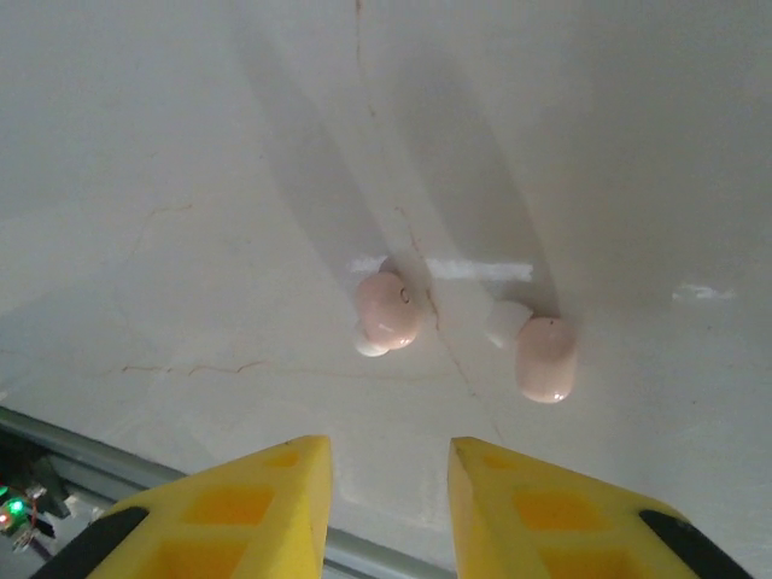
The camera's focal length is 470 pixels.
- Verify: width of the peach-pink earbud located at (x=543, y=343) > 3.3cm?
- No.
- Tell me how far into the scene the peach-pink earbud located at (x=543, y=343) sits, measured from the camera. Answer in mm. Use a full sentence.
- From the lens, the peach-pink earbud located at (x=543, y=343) is about 112mm away.
